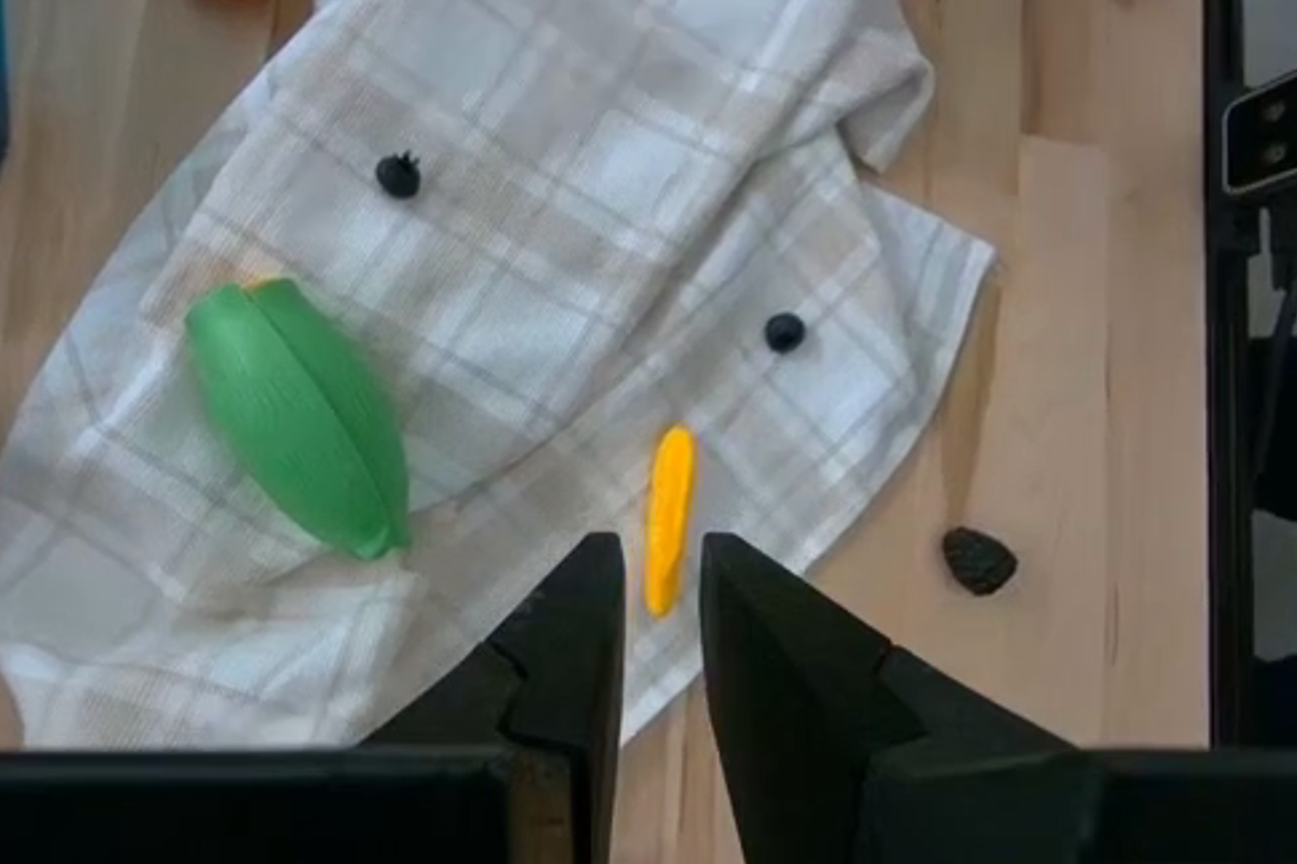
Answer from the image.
The real-world length of the green pod comes to approximately 9.2 cm.
The physical width of the green pod comes out to 4.6 cm.
The green pod sits 24.1 cm from the camera.
